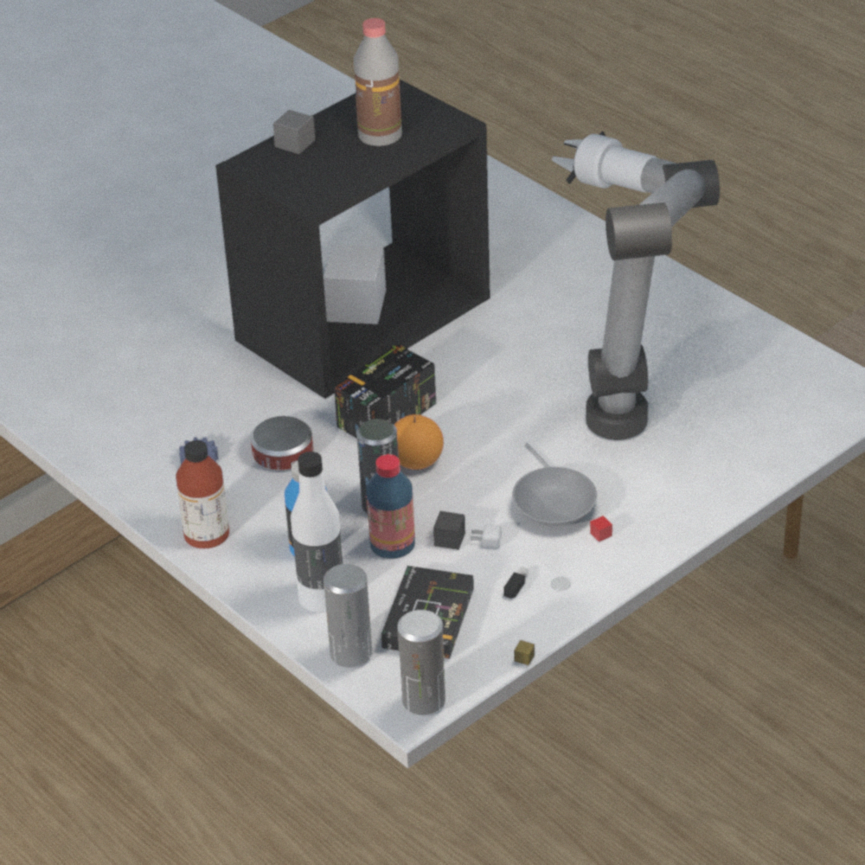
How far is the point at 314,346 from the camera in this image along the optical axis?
3.209m

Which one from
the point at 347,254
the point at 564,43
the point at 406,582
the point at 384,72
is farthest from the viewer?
the point at 564,43

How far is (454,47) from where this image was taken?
5720mm

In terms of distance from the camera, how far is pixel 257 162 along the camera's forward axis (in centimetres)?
317.8

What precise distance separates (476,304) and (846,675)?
3.557 ft

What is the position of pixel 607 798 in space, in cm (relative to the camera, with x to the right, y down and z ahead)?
(29.1, 60.9, 381.2)

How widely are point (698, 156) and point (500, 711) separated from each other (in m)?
1.809

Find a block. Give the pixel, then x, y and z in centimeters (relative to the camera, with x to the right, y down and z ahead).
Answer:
[601, 528], at (22.1, 12.6, 299.5)

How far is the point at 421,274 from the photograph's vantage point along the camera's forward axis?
3.458m

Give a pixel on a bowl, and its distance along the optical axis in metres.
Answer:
(554, 496), 3.074 metres

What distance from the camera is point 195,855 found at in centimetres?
374.9

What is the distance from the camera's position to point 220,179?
3184mm

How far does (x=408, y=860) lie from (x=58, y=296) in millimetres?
1075

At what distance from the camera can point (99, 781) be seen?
12.727 ft

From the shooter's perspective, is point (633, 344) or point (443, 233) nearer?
point (633, 344)

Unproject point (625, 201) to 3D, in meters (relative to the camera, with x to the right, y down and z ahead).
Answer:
(0.436, -0.520, 5.166)

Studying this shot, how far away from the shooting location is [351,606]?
277.4cm

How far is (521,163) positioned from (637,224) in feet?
8.187

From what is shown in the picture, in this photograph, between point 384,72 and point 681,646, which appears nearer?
point 384,72
